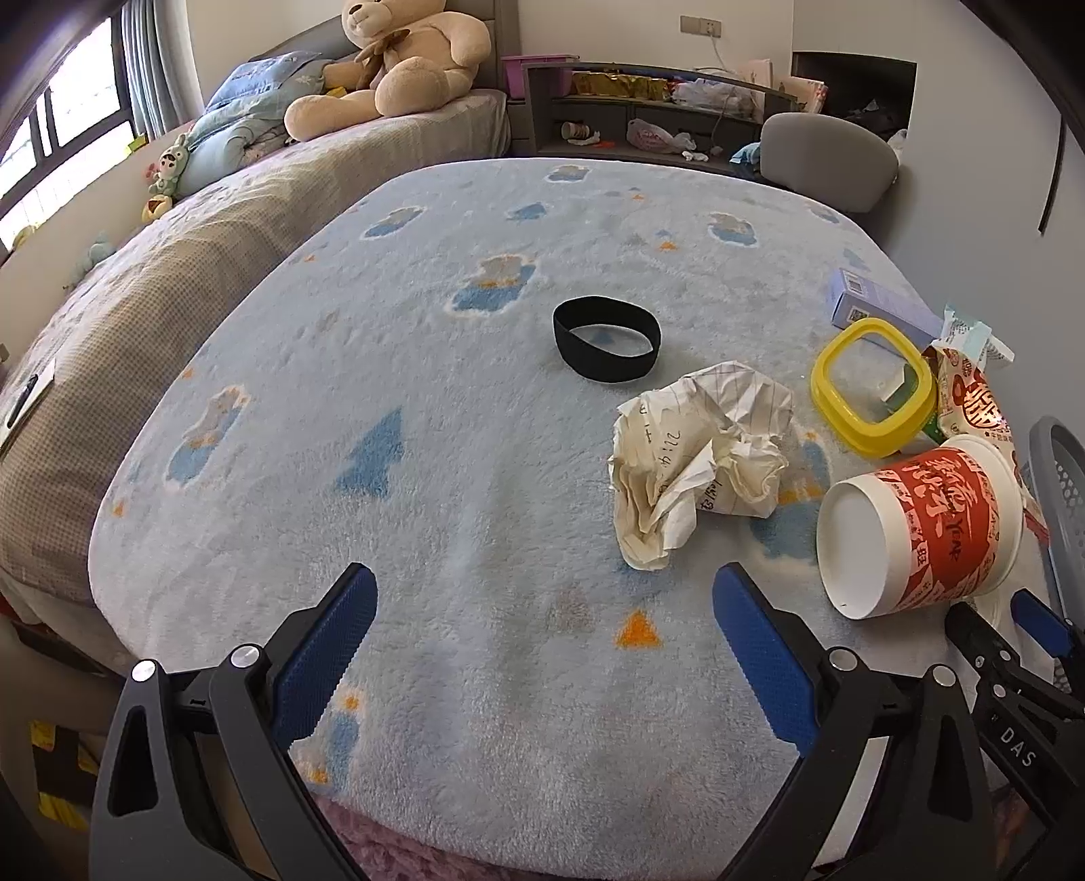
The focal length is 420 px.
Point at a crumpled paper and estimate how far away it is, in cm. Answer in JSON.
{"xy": [698, 455], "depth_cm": 14.4}
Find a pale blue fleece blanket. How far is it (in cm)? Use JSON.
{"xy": [421, 515], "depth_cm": 17.1}
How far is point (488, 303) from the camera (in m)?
0.259
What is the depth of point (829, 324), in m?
0.244
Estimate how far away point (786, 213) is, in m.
0.380
